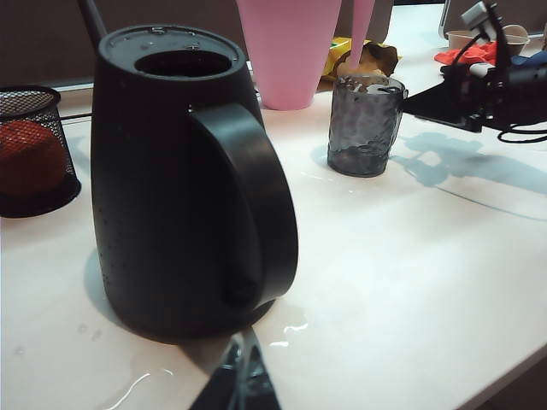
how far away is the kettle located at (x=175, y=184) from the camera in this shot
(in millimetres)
It's about 205 mm away.
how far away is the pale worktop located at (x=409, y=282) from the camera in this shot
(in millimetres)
It's about 313 mm away.
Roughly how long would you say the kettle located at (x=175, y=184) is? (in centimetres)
Around 20 cm, longest side.
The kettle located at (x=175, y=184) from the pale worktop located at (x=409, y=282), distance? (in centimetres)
I get 21 cm.
